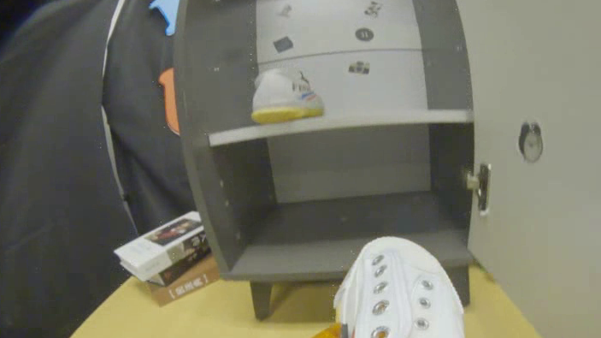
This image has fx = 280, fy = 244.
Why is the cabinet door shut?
It isn't; the door is open.
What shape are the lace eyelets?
Small and round
Quick one: depth of the dark grey shoe cabinet @ (x=197, y=117), in centimetres?
32.5
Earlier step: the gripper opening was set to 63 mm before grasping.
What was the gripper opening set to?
The gripper opening was set to 63 mm.
camera to the surface at (x=142, y=289) distance pls
(in centimetres)
51.9
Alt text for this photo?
A white shoe is held in front of an open grey cabinet with another shoe on its shelf.
Tell me the distance from the viewpoint to the yellow sole @ (x=284, y=115). (in centimetres)
33.0
How far from the camera would you say the hinge @ (x=480, y=186) is, in centimetres?
28.0
